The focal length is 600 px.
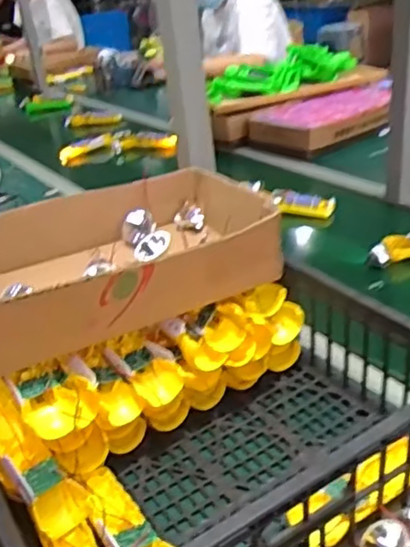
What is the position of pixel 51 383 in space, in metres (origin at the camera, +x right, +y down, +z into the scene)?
(-0.149, 0.107, 0.570)

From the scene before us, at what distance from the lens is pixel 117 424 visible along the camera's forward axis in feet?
1.93

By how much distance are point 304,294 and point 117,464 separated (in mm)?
280

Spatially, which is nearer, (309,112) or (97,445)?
(97,445)

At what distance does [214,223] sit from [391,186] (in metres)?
0.47

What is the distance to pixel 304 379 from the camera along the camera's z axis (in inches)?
27.59

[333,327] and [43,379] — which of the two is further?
[333,327]

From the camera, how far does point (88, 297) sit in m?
0.56

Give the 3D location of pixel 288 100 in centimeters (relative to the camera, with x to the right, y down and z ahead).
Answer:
(21.4, -43.6, 156.9)

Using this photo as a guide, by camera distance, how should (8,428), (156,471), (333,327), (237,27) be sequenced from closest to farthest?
(8,428) < (156,471) < (333,327) < (237,27)

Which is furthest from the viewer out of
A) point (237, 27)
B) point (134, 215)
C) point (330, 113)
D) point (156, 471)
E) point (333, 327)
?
point (237, 27)

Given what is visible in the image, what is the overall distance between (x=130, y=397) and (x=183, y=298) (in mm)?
116

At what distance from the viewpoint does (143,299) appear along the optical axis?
23.44 inches

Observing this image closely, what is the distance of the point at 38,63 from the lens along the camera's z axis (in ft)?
7.88

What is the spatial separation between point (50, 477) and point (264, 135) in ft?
3.70

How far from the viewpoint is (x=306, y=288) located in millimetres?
677

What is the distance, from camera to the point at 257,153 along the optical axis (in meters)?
1.50

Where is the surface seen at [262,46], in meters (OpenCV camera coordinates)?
(0.186, -0.734, 2.024)

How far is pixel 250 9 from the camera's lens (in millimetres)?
2010

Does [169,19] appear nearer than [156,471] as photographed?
No

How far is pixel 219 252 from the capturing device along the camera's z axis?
61.6 centimetres

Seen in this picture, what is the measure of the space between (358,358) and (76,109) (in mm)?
1937

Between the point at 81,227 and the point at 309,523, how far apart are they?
1.504 ft
